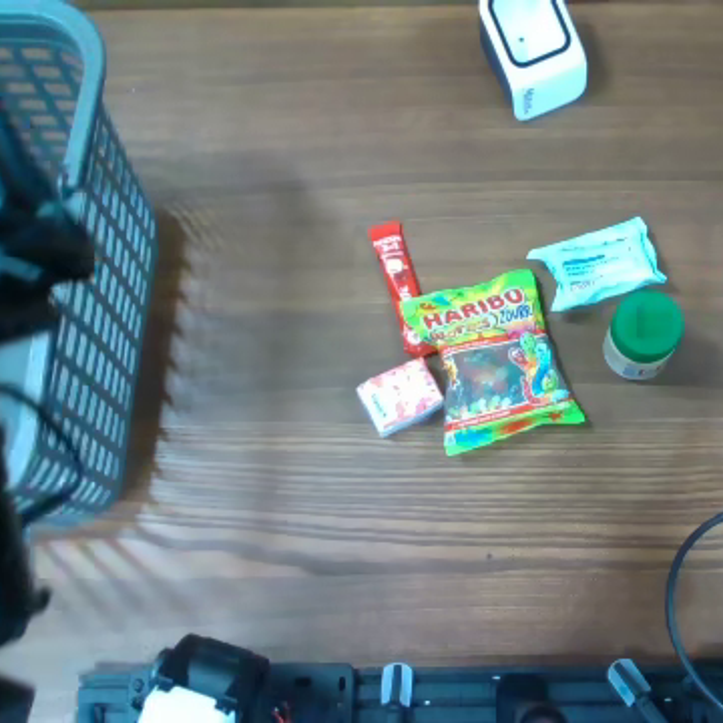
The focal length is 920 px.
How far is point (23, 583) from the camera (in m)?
0.34
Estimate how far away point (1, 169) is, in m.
0.33
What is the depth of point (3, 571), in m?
0.33
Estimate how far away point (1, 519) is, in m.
0.33
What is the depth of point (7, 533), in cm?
33.4
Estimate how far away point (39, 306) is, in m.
0.36
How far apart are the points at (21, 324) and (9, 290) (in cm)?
1.8
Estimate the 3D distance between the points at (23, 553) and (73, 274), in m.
0.11
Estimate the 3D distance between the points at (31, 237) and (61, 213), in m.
0.04
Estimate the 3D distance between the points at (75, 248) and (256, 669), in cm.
44.1
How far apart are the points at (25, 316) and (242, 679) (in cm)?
42.8
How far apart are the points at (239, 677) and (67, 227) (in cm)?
43.4
